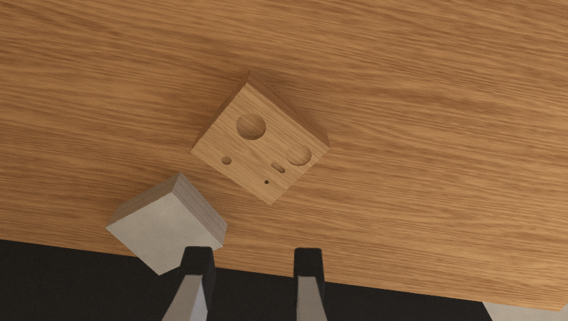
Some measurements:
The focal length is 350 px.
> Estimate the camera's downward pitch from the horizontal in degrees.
59°.
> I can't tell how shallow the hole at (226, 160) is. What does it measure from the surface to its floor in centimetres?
0.6 cm.
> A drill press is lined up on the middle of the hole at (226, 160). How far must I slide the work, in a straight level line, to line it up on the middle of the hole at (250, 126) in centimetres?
6.4 cm.
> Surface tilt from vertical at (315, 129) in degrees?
0°.
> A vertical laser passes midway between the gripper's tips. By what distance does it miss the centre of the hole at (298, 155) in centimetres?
15.2 cm.
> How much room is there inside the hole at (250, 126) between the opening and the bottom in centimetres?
1.2 cm.
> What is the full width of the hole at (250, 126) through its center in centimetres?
4.0 cm.
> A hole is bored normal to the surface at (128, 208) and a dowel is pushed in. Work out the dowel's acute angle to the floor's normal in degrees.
90°.
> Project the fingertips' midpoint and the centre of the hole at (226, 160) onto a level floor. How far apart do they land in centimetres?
17.4 cm.
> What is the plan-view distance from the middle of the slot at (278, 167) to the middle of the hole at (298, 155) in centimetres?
3.6 cm.
